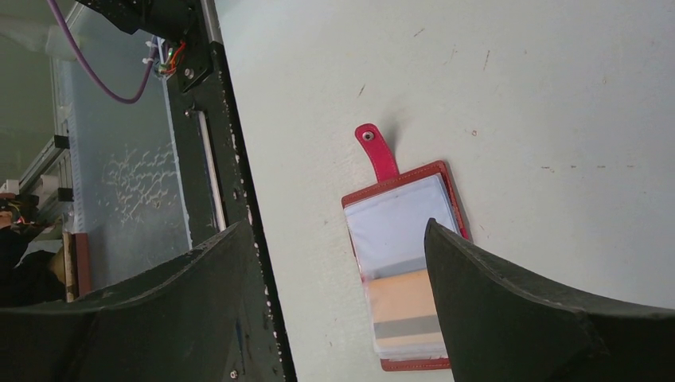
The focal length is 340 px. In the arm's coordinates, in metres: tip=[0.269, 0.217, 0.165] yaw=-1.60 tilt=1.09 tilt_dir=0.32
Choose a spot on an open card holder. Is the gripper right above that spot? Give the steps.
Open card holder: at (402, 239)
Where the gripper would land: (443, 227)
Offset right in the image ≈ -0.033 m
Offset up in the image ≈ -0.010 m
Image right, in the arm's axes = (cos(yaw), sin(yaw)) = (cos(-1.60), sin(-1.60)) = (-0.029, -1.000)
Image up, in the arm's axes = (-sin(yaw), cos(yaw)) = (1.000, -0.029)
Move = offset right × image right + offset up × image up = -0.033 × (-0.029, -1.000) + (-0.010) × (1.000, -0.029) = (-0.009, 0.033) m
New position = tip + move = (0.269, 0.217) + (-0.009, 0.033) = (0.260, 0.250) m
Distance to move = √((-0.009)² + 0.033²) = 0.034 m
Lined up (within 0.02 m)? 0.034 ≥ 0.02, so no
